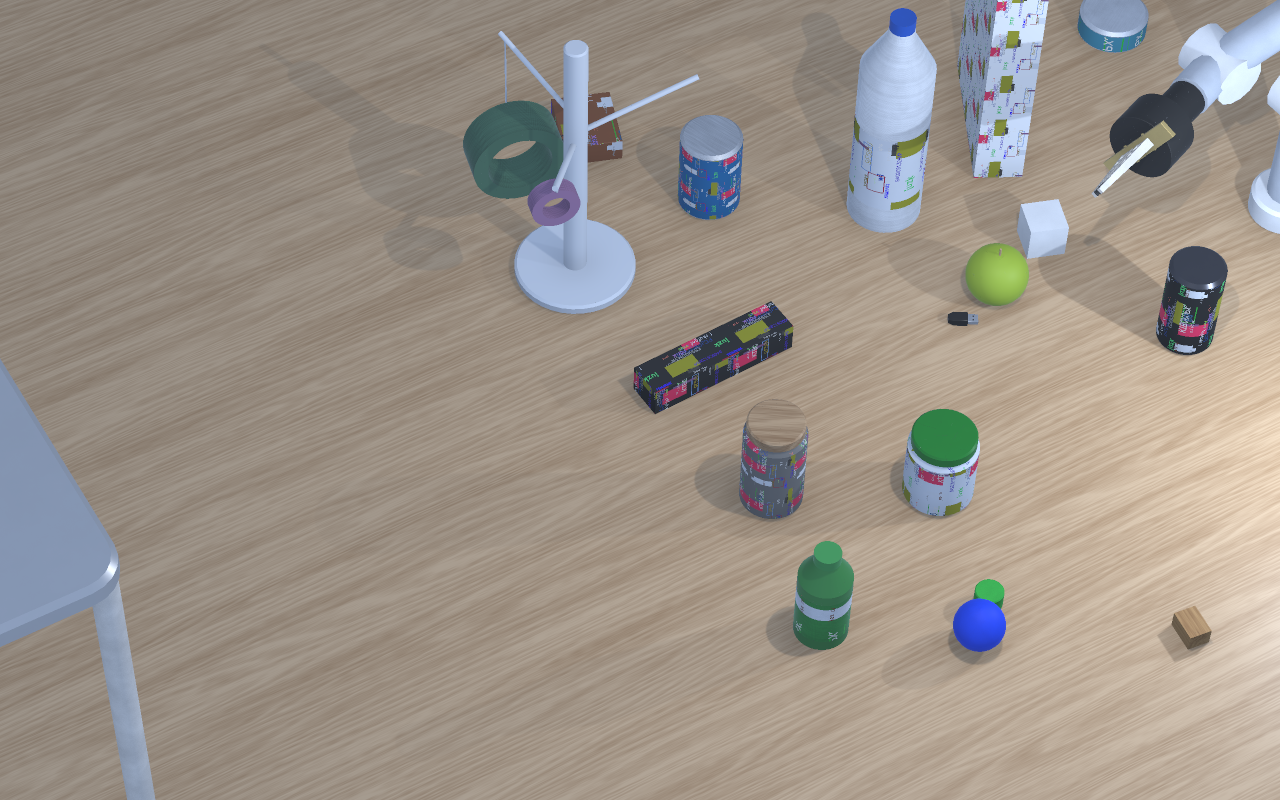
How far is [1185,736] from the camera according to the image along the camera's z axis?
3634 mm

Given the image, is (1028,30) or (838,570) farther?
(1028,30)

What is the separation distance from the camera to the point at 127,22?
428.1 cm

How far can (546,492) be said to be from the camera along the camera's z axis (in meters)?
3.826

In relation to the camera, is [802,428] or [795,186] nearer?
[802,428]

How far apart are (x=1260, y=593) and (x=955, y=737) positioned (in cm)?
39.3

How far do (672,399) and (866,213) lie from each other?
0.359 meters

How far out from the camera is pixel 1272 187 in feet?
13.346

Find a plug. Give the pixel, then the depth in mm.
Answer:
(962, 318), 3985 mm

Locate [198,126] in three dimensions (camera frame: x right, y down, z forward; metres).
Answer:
(-0.534, -0.331, 4.171)

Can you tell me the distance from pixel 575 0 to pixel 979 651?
1093 mm

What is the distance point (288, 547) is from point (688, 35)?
3.002ft

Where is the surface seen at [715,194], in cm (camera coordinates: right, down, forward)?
(8.9, -24.1, 404.9)

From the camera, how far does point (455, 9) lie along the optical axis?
4.306 m

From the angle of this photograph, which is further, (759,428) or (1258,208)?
(1258,208)

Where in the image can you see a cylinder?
[990,591]

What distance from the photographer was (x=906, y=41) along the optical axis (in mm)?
3876

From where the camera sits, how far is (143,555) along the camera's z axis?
376.1cm

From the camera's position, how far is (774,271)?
4039 millimetres
